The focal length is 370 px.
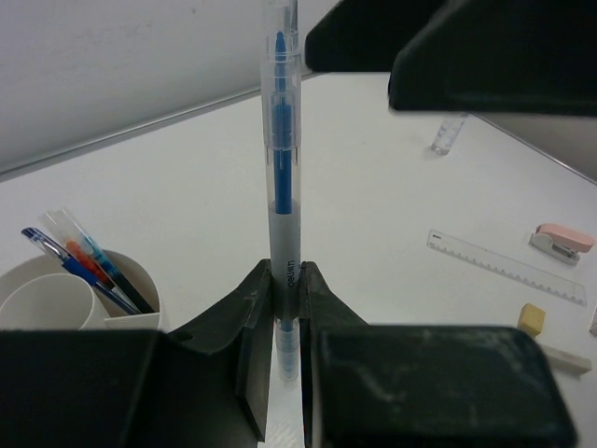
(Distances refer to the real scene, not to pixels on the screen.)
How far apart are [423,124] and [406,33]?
60.8 cm

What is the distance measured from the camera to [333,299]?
101 millimetres

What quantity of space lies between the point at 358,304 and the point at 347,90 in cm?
49.9

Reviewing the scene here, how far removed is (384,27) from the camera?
0.438 feet

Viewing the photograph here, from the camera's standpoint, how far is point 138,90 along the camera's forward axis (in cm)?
60.2

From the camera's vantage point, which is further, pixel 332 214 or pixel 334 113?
pixel 334 113

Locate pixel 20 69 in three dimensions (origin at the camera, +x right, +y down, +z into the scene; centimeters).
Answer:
(-37.2, -21.1, 47.8)

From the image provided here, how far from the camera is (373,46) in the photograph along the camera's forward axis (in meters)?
0.135

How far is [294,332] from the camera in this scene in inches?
5.17

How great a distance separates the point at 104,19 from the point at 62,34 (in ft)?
0.191

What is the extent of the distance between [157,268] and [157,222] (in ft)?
0.236

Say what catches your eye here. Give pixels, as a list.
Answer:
- clear blue pen (281,168)
- clear ruler (506,267)

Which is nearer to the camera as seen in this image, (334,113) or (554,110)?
(554,110)

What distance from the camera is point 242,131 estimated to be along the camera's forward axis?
618mm

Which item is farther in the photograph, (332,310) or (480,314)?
(480,314)

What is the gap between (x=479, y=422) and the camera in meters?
0.029

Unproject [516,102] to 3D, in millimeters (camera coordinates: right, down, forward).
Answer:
(47, -28, 79)

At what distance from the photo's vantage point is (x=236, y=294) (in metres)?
0.106
